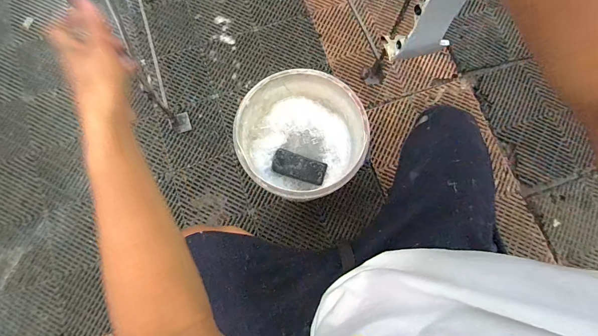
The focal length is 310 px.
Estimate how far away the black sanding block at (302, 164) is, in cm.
80.8
